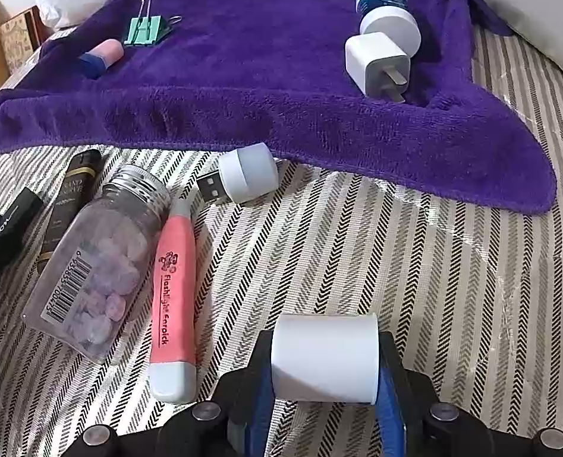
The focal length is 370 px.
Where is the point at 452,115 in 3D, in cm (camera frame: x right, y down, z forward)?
(6.3, -4.4, 12.3)

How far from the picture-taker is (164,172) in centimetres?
18.6

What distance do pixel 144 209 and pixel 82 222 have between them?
2.8 centimetres

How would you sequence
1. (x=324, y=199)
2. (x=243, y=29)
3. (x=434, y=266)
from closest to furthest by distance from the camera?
(x=434, y=266)
(x=324, y=199)
(x=243, y=29)

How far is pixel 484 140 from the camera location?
0.410 feet

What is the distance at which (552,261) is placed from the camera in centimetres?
12.3

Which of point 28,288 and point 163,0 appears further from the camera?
point 163,0

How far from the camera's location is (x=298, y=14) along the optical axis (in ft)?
0.839

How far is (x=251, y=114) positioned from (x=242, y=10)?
18.5 centimetres

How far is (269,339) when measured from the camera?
10.9cm

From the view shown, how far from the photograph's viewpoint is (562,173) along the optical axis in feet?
0.477

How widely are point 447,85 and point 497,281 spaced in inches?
3.56

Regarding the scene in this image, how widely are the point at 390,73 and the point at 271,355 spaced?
0.142 m

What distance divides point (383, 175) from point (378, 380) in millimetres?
92

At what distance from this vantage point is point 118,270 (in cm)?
14.2

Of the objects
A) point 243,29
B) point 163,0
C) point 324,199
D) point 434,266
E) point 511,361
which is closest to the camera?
point 511,361

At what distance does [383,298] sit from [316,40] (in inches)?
7.30

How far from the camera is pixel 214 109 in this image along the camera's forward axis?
0.160 m

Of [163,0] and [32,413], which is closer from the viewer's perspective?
[32,413]

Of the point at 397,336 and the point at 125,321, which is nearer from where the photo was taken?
the point at 397,336

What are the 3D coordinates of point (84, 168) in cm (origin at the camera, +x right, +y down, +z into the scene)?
(-11.6, -3.6, 19.1)

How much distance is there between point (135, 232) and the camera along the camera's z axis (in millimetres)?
149

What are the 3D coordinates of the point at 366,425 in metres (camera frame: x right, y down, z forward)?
(0.027, 0.065, 0.107)
